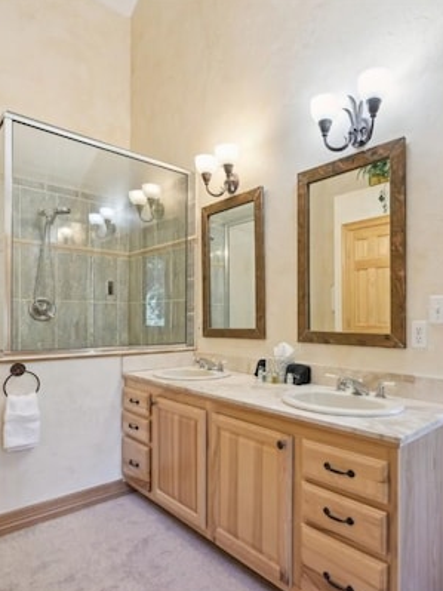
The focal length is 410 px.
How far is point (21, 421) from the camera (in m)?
2.221
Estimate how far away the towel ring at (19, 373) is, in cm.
225.8
